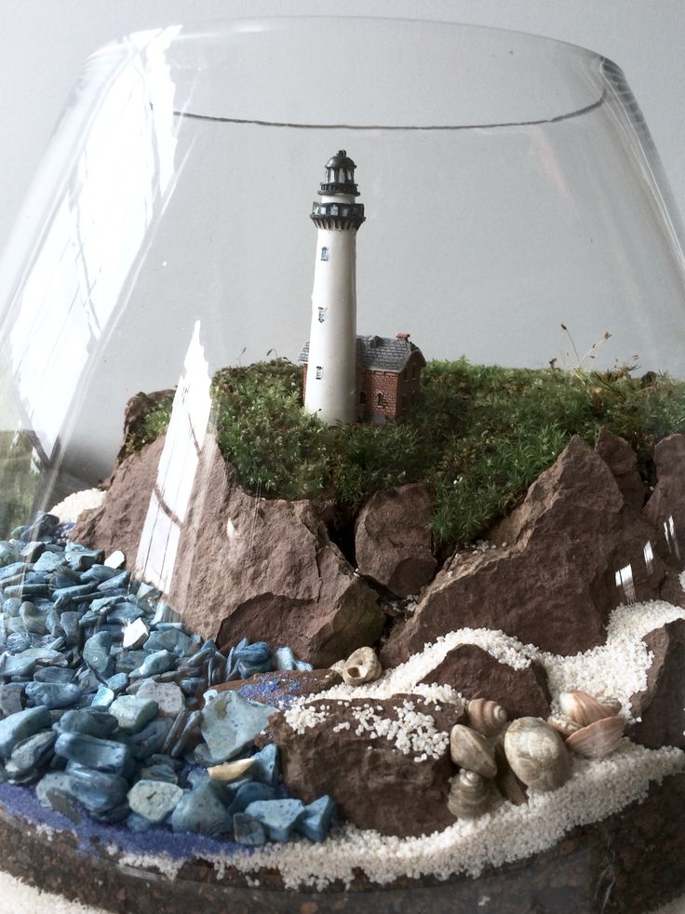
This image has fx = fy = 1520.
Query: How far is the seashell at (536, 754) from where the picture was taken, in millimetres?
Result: 348 mm
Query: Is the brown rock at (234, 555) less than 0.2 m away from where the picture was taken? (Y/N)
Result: N
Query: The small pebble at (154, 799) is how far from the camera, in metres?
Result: 0.35 m
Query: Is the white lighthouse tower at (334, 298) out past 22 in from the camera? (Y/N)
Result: N
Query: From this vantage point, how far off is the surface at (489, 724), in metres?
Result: 0.36 m
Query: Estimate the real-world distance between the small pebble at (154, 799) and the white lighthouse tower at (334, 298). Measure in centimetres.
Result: 13 cm
